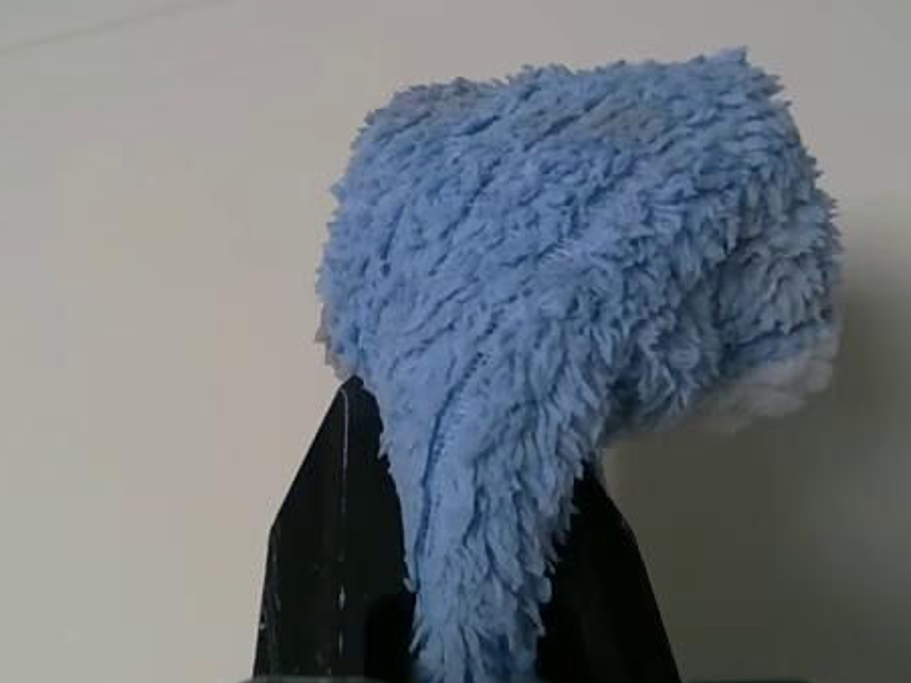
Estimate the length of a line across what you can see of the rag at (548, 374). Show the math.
True size ≈ 5.6 cm
Opposite edges: (383, 421), (834, 295)
Size in the image = √((834 − 383)² + (421 − 295)²) = 468 px
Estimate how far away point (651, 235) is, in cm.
8.2
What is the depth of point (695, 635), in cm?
16.0
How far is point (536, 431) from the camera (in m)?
0.078
